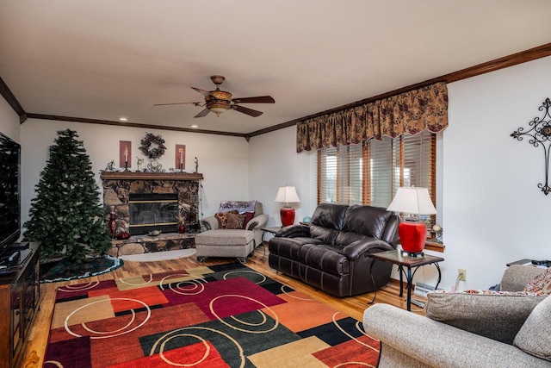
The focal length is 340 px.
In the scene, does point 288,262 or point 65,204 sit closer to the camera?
point 288,262

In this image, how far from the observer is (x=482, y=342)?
133 centimetres

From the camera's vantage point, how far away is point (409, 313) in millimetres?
1610

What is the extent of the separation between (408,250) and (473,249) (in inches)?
28.0

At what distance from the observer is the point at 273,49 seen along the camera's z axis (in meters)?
2.92

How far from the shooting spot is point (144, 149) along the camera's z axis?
21.6ft

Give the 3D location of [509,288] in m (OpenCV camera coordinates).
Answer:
(1.63, 0.73, 2.36)

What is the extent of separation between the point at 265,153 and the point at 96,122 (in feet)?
10.6

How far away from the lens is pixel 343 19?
239 centimetres

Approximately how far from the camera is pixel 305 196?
601 centimetres

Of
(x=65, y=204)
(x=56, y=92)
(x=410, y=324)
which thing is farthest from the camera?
(x=65, y=204)

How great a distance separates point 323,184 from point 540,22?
3634mm

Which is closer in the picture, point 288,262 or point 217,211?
point 288,262

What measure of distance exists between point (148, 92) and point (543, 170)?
14.1ft

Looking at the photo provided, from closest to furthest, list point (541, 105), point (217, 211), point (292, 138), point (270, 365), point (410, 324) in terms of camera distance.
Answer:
point (410, 324) → point (270, 365) → point (541, 105) → point (292, 138) → point (217, 211)

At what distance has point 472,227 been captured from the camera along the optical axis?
347 centimetres

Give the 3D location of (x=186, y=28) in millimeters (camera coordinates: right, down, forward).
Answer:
(-659, -1153, 2504)

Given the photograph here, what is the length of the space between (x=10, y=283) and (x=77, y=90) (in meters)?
2.84

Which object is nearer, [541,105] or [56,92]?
[541,105]

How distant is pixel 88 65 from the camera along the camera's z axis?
3316 millimetres

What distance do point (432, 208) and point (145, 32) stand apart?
9.70 feet

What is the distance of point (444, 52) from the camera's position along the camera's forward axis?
2986mm

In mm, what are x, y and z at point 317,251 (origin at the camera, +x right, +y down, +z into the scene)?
(495, 796, 4012)
